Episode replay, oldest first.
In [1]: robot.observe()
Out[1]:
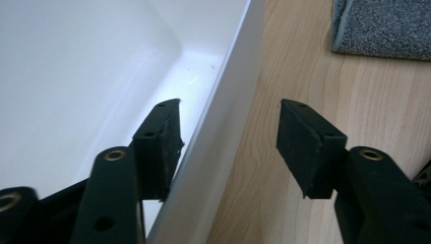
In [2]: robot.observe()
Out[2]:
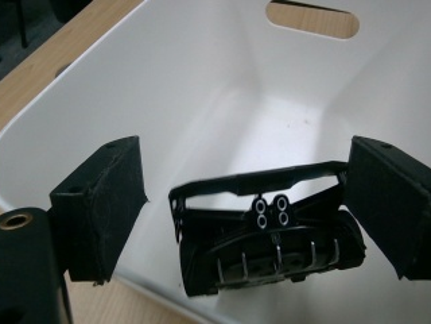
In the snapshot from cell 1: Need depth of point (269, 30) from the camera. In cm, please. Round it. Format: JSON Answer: {"estimate_cm": 29}
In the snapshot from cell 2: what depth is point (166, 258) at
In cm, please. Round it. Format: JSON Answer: {"estimate_cm": 24}
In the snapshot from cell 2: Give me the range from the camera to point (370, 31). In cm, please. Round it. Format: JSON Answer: {"estimate_cm": 25}
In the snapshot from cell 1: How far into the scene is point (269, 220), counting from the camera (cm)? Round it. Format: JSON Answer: {"estimate_cm": 20}
